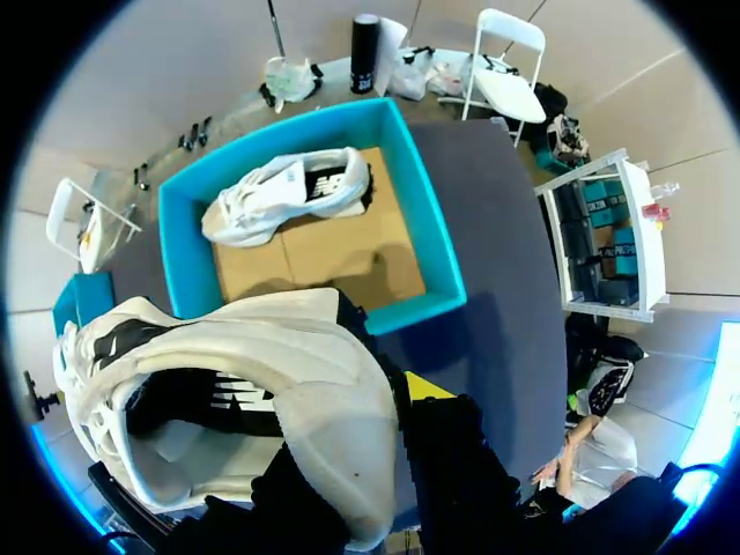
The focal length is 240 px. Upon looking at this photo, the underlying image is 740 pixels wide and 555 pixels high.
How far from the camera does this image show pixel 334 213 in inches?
14.71

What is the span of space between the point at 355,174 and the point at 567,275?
4.721 feet

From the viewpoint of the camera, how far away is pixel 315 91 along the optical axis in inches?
44.83

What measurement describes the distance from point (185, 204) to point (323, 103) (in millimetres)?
1300

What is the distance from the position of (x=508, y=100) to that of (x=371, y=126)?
1018 mm

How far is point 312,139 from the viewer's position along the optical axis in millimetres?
310

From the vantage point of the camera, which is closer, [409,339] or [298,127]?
[298,127]

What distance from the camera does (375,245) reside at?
0.40 m

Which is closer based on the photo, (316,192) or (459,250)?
(316,192)

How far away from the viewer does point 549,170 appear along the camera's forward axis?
129.6 cm

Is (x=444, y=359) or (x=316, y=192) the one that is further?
(x=444, y=359)

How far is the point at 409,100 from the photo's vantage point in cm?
121.6

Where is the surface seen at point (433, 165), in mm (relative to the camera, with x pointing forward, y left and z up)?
(419, -89, 225)

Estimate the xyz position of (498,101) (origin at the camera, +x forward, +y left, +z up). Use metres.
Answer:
(0.809, -0.528, 0.858)

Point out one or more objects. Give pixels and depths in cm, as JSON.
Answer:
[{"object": "open teal cardboard shoebox", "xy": [430, 237], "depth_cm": 31.7}]

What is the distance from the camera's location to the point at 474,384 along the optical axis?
43.5 cm

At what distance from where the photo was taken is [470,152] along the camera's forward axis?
427 mm

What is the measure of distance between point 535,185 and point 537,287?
4.208 ft
